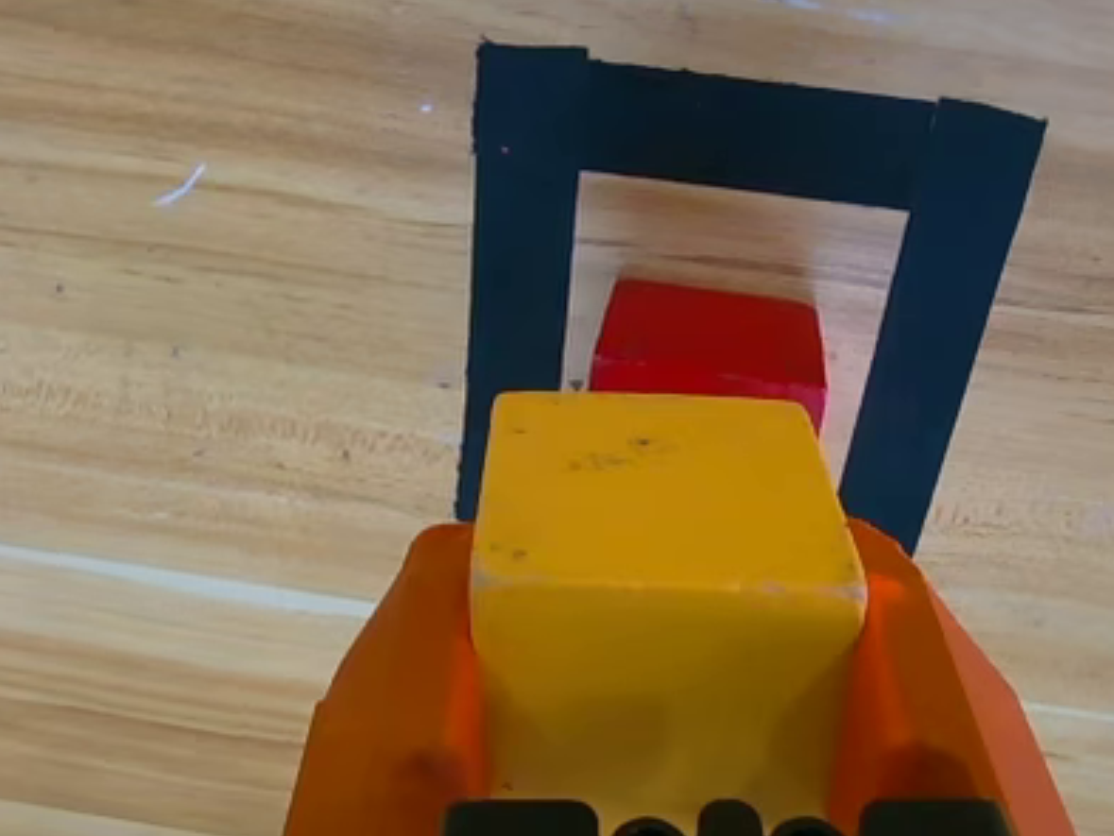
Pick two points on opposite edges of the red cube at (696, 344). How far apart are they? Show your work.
True span ~ 4.0 cm
Endpoints: (601, 328), (824, 367)
Span in pixels = sqrt((824 - 601)**2 + (367 - 328)**2) = 226 px
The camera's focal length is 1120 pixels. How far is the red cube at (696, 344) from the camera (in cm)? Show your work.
Distance from the camera = focal length * true span / span in pixels = 1120 * 4.0 / 226 = 19.8 cm
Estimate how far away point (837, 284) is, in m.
0.216
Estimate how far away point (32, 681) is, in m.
0.293
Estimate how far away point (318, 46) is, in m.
0.203
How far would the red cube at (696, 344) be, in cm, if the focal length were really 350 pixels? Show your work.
Distance from the camera = focal length * true span / span in pixels = 350 * 4.0 / 226 = 6.2 cm
